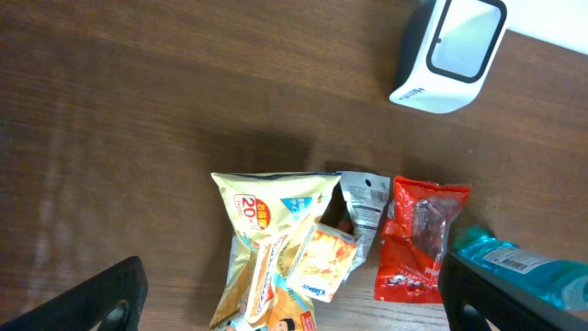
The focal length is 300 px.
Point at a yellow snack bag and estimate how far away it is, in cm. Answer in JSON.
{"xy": [327, 251], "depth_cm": 30.6}
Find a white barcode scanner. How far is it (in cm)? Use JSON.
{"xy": [454, 31], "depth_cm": 31.5}
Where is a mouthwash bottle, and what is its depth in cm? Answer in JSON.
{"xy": [554, 279], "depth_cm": 28.7}
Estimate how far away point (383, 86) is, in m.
0.384
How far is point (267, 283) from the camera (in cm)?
29.7
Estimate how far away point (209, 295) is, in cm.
33.9
